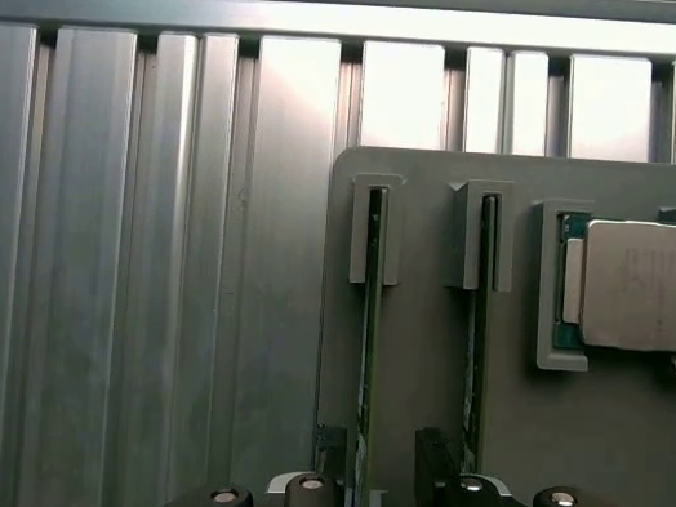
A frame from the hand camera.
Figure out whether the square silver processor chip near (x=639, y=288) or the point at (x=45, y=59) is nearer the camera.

the square silver processor chip near (x=639, y=288)

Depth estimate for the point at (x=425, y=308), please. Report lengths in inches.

7.2 inches

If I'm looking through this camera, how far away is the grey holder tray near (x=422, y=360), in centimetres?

18.1 centimetres

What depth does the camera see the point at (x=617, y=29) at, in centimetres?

19.1 centimetres

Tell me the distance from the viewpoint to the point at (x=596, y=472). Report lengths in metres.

0.177 metres

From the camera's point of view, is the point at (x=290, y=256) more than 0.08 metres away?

yes

